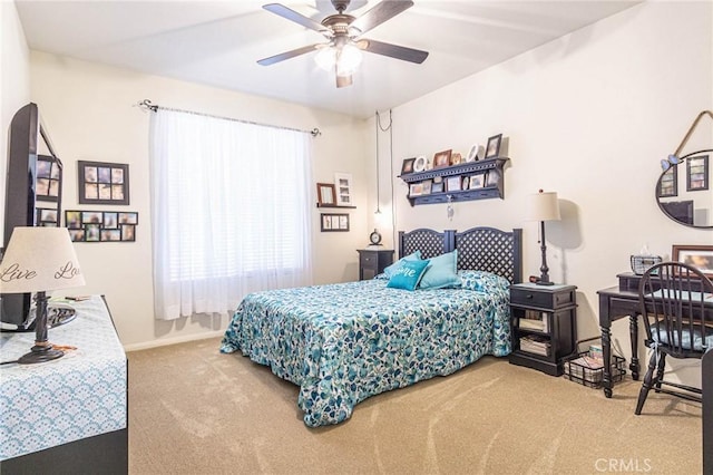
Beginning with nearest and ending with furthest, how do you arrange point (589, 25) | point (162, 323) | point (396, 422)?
1. point (396, 422)
2. point (589, 25)
3. point (162, 323)

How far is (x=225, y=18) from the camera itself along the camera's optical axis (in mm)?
2990

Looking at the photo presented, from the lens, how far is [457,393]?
109 inches

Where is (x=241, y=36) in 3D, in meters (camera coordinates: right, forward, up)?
(-0.95, 3.26, 1.66)

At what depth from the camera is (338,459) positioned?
6.57ft

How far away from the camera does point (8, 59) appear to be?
2.51m

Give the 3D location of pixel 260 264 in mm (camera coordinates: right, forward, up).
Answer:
(-1127, 4621, -319)

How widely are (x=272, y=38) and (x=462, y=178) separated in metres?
2.32

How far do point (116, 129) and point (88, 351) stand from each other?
10.0 ft

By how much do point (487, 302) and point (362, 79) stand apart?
2.63 meters

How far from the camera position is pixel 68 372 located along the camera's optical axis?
137 cm

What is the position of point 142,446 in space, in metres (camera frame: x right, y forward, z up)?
(-1.17, 2.16, -1.14)

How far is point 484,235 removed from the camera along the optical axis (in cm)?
411

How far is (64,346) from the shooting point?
1.62m

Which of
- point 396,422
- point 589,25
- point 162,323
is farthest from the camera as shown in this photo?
point 162,323

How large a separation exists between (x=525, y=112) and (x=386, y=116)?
2.03 m

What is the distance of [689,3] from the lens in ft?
8.84

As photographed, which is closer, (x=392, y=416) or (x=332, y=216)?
(x=392, y=416)

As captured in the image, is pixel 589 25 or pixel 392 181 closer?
pixel 589 25

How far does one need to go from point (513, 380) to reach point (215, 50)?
3.71 m

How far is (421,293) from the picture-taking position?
137 inches

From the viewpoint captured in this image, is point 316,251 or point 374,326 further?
point 316,251

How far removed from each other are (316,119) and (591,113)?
124 inches
